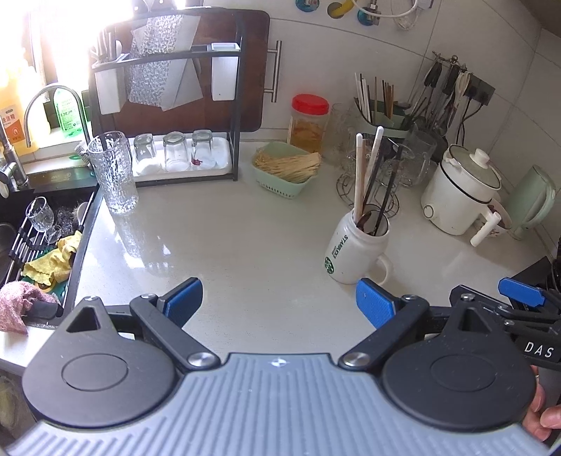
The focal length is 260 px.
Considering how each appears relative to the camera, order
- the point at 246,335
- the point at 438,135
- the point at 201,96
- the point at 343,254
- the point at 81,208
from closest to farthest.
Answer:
the point at 246,335 < the point at 343,254 < the point at 201,96 < the point at 81,208 < the point at 438,135

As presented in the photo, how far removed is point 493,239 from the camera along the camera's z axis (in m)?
0.612

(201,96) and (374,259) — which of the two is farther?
(201,96)

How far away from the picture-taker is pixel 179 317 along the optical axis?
104mm

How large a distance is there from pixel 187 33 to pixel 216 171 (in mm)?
314

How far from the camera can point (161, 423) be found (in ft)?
0.113

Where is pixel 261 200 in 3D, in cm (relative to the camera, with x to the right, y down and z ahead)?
(-4.0, -4.3, 56.5)

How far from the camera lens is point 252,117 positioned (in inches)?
22.95

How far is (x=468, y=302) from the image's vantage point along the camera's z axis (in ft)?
0.266

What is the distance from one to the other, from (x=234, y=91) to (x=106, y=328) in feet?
1.569

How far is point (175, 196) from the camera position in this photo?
537 millimetres

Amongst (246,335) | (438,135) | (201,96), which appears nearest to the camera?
(246,335)

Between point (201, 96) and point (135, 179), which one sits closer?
point (201, 96)

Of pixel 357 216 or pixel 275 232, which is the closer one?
pixel 357 216

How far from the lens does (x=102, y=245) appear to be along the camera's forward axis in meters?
0.423

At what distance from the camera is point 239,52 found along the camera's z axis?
38.5 centimetres

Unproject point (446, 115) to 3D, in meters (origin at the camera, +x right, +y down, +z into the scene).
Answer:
(0.505, -0.316, 0.630)

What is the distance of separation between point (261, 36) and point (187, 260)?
497 mm

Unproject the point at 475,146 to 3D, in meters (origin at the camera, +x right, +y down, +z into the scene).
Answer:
(0.860, -0.326, 0.886)

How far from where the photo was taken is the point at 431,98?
634mm

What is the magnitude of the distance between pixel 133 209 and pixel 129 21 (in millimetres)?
376

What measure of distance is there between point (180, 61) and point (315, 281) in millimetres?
460

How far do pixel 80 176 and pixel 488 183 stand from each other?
3.321ft
